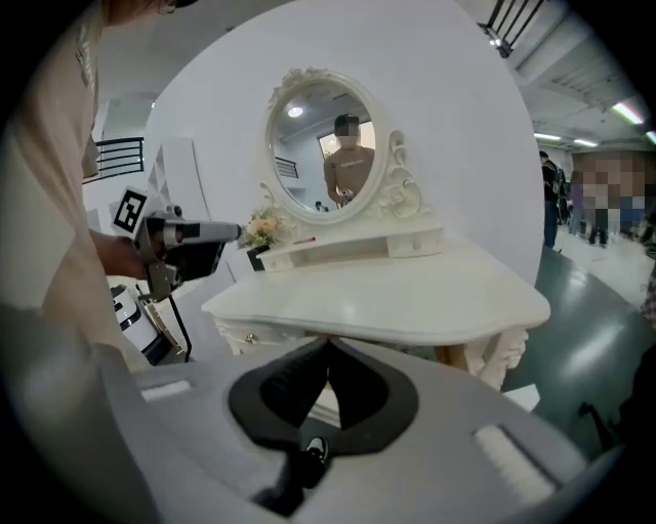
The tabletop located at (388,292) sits 33.2 centimeters from the camera.
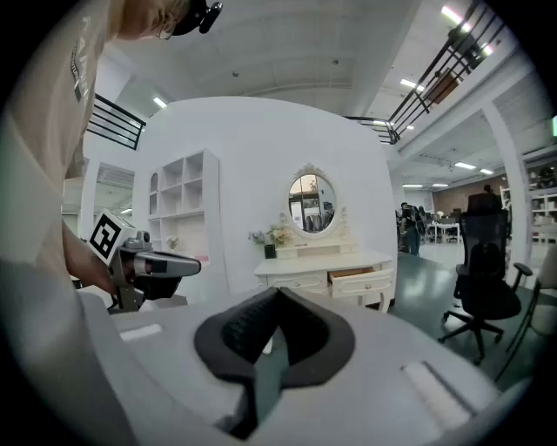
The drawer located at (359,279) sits 65.6 centimeters from the camera.
